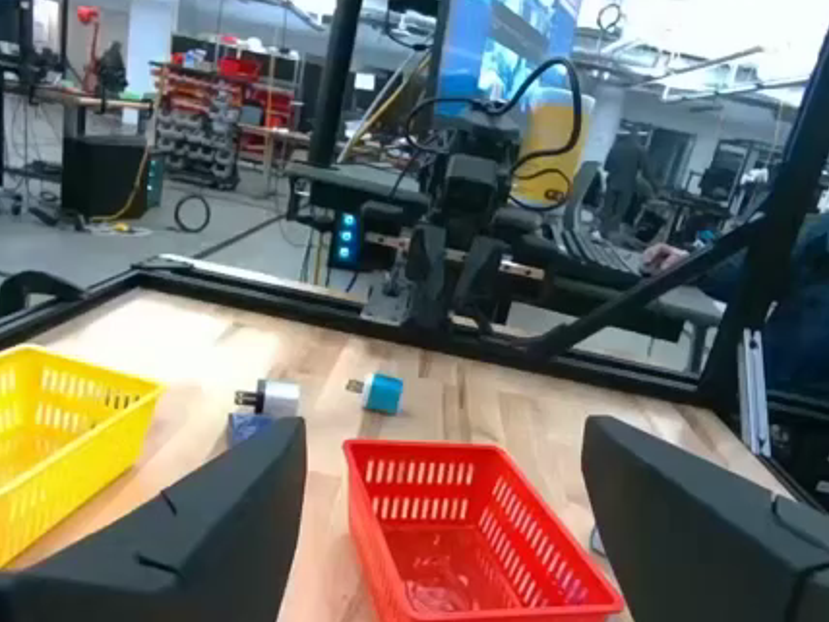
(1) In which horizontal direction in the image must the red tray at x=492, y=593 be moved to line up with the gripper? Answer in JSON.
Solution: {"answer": "left"}
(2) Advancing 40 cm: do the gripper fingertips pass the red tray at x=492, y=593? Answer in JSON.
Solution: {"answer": true}
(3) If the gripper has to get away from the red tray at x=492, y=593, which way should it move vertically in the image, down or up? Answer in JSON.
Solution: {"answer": "up"}
